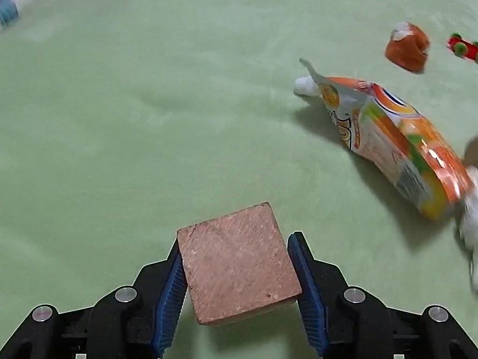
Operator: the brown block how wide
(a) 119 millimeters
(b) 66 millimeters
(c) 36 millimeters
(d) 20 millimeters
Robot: c
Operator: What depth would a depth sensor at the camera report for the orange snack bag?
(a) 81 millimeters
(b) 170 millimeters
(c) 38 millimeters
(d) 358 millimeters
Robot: b
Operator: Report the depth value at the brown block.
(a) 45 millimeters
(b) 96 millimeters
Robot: b
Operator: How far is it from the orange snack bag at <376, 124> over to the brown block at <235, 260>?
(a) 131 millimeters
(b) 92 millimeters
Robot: a
